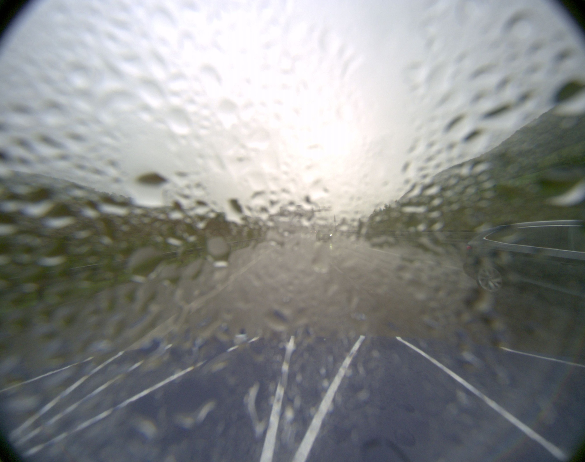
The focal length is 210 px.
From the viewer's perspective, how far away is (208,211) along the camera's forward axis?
38.1 m

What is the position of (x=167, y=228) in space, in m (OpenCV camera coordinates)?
(-12.72, -0.50, 20.68)

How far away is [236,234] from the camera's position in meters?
37.6

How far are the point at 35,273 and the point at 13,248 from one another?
1.82m

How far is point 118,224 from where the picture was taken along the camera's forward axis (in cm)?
1559

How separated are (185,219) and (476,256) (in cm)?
3067

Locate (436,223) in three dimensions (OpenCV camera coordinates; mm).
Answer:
(34888, -2351, 50319)

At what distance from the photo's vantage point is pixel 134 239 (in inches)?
557

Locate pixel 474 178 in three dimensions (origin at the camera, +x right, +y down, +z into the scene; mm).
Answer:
(46557, -14046, 52996)

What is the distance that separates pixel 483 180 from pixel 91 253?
72.4 meters

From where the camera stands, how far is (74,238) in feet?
35.7

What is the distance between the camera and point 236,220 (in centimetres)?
5001

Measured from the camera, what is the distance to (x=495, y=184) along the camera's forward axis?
47.8 m

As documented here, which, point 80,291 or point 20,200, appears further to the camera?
point 20,200

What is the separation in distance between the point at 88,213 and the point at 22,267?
8.93 meters

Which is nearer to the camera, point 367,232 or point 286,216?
point 367,232

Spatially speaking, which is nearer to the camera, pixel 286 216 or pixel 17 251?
pixel 17 251

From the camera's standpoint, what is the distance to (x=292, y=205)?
6793 centimetres

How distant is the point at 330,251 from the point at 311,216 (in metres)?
52.6

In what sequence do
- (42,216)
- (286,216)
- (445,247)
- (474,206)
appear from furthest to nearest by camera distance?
(286,216) → (474,206) → (42,216) → (445,247)

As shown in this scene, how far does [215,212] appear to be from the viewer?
134ft

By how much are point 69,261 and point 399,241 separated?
23.0m

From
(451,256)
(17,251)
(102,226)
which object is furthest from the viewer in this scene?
(102,226)
